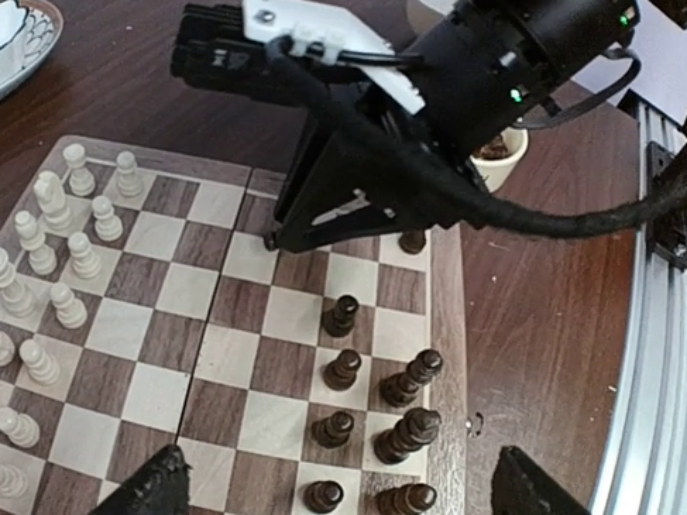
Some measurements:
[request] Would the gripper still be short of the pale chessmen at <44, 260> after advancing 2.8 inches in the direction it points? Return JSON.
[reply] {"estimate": true}
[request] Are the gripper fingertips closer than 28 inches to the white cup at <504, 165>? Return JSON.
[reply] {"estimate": true}
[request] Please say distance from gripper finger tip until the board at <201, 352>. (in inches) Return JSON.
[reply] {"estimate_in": 5.9}
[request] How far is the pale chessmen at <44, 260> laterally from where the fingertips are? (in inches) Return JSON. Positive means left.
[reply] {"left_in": 6.4}
